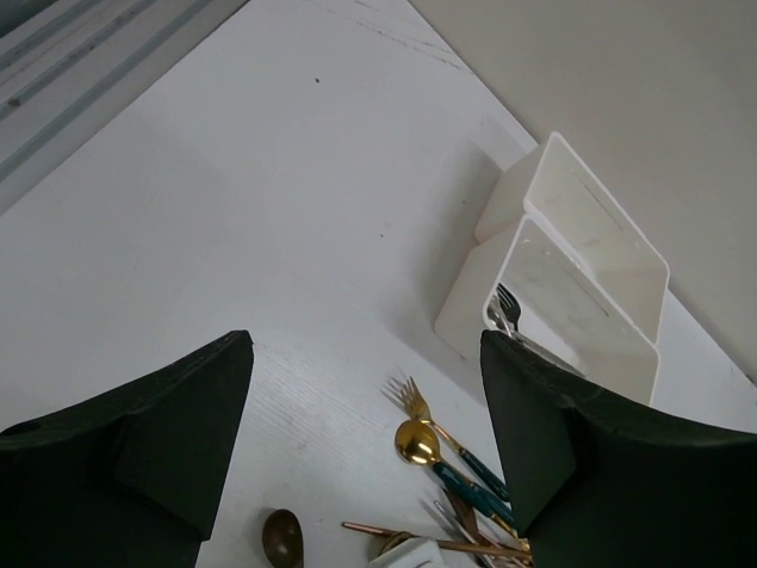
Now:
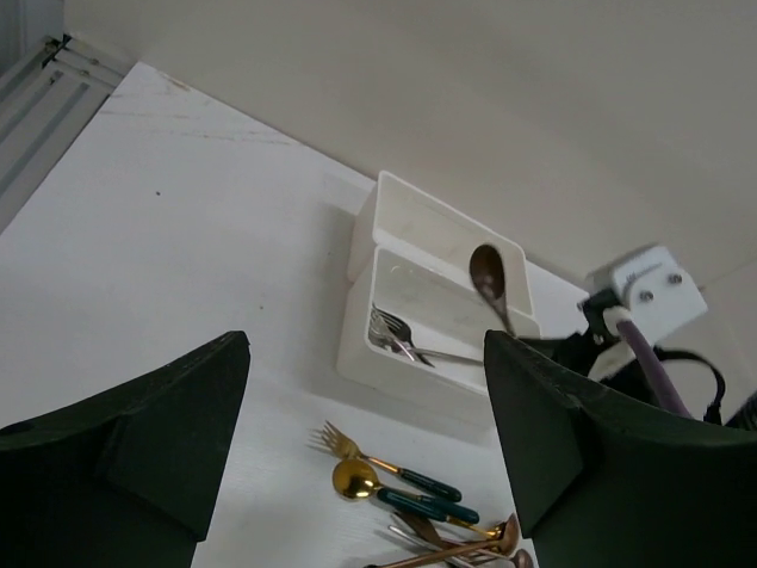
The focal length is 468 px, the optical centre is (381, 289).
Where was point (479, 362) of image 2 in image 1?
[575, 369]
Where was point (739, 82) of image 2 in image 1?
out of view
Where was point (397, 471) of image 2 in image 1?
[459, 450]
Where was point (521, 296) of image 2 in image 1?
[650, 319]
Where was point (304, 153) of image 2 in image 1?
[472, 84]
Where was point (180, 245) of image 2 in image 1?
[323, 143]
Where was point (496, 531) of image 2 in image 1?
hidden
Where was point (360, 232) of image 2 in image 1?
[504, 191]
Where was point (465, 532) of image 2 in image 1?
[503, 535]
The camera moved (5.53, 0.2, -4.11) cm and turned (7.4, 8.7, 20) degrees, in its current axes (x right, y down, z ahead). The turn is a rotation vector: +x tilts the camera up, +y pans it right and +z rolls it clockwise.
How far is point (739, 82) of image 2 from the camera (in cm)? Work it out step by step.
Same point in image 1: out of view, so can't triangulate
Estimated depth ≈ 61.0 cm
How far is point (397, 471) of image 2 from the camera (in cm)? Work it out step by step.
Same point in image 1: (459, 450)
Lens distortion: small
Without the rotation = (459, 450) rotated by (-7.4, -8.7, -20) degrees = (453, 489)
Disparity in x = 453 - 397 = 56 px
Pixels from centre = 453 - 381 = 72 px
Depth = (focal length · move right - pixels from centre · move ahead) / disparity = (468 · 5.53 - 72 · (-4.11)) / 56 = (2588.04 - (-295.92)) / 56 = 2883.96 / 56 = 51.5 cm
